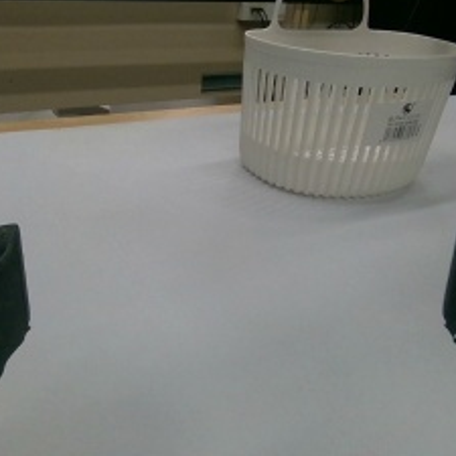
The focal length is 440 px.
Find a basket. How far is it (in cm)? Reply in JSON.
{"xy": [347, 88], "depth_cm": 27.4}
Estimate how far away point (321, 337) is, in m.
0.200
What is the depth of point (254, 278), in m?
0.235
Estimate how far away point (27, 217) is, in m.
0.279
